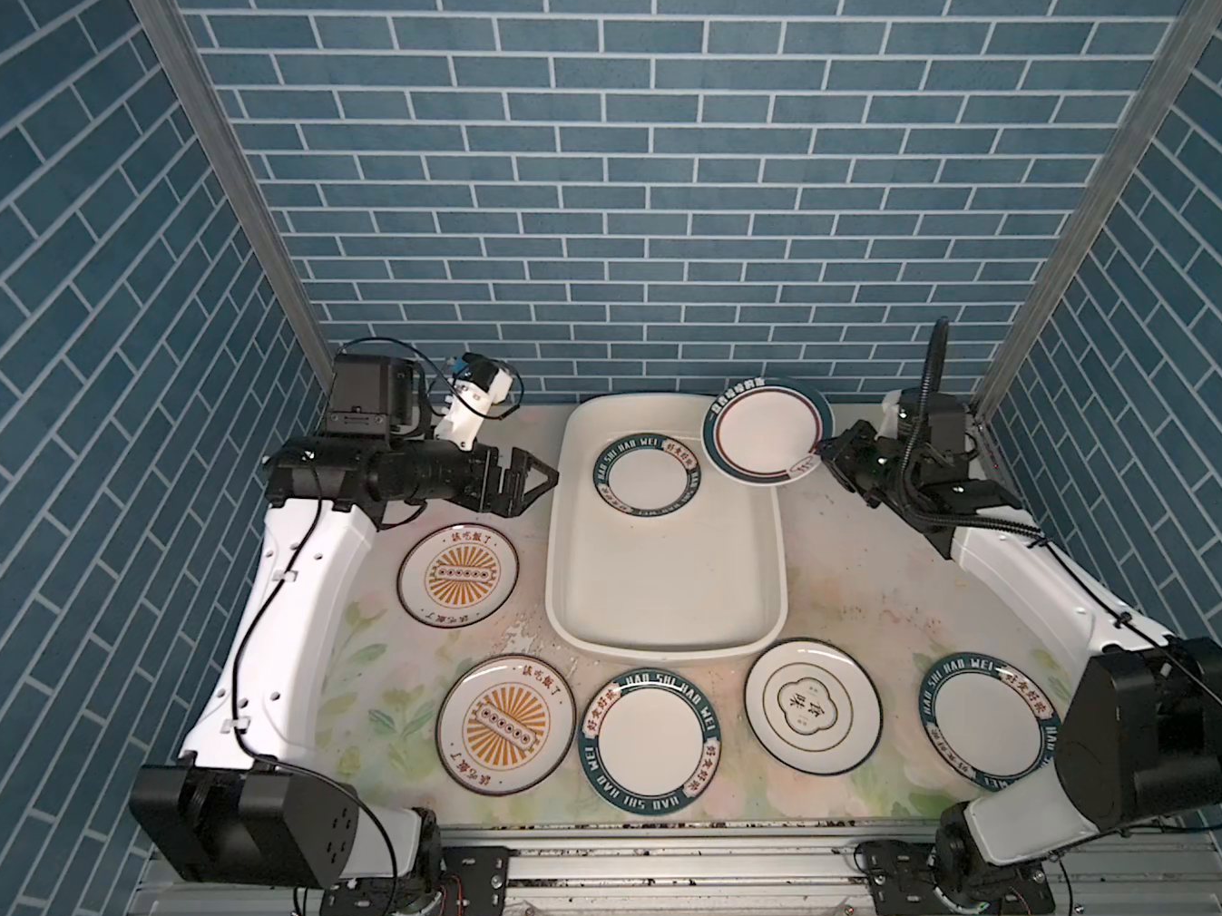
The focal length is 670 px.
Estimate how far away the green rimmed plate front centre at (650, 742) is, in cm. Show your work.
Endpoints: (598, 690), (701, 794)
True span ≈ 17.9 cm
Span in pixels = √((701 − 598)² + (794 − 690)²) = 146 px
Depth = focal length × true span / span in pixels = 670 × 17.9 / 146 = 82.1 cm
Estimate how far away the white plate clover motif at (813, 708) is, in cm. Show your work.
Endpoints: (743, 708), (883, 708)
True span ≈ 18.2 cm
Span in pixels = 883 − 743 = 140 px
Depth = focal length × true span / span in pixels = 670 × 18.2 / 140 = 87.1 cm
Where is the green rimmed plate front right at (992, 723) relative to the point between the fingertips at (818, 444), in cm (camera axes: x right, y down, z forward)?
22.4, 36.4, -1.3
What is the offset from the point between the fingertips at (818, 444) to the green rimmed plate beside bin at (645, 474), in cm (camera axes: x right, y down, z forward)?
-22.8, 4.2, 23.7
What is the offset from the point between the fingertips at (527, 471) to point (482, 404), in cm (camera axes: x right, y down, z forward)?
-3.1, -6.6, -8.0
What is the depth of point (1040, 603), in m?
0.527
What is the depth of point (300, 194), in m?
0.955
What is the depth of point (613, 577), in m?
1.003
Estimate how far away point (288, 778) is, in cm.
38.7
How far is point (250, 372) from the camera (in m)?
0.975
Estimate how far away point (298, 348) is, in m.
1.124
